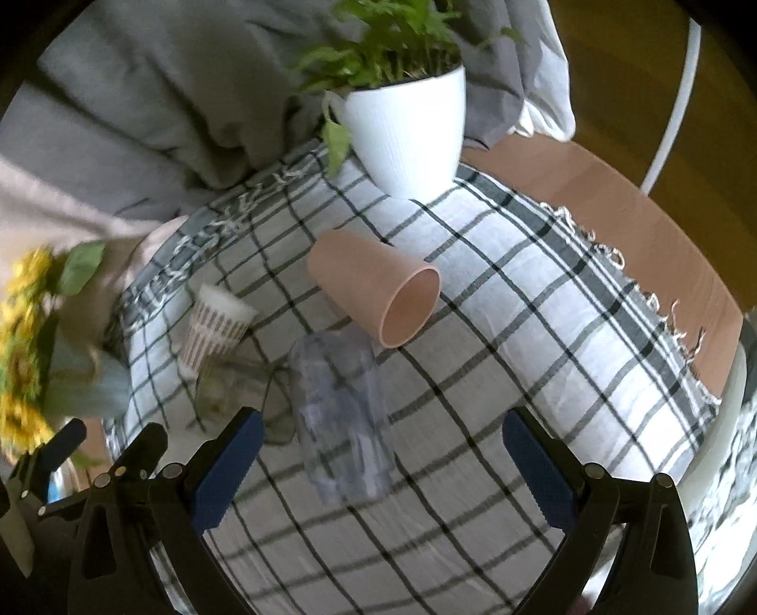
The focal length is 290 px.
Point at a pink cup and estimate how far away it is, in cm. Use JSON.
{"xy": [387, 289], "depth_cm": 20.4}
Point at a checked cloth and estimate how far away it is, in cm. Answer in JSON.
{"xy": [540, 321], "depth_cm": 24.0}
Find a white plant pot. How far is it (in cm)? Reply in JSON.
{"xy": [406, 129], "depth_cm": 22.3}
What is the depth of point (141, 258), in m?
0.342
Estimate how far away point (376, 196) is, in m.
0.340
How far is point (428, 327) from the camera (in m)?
0.263
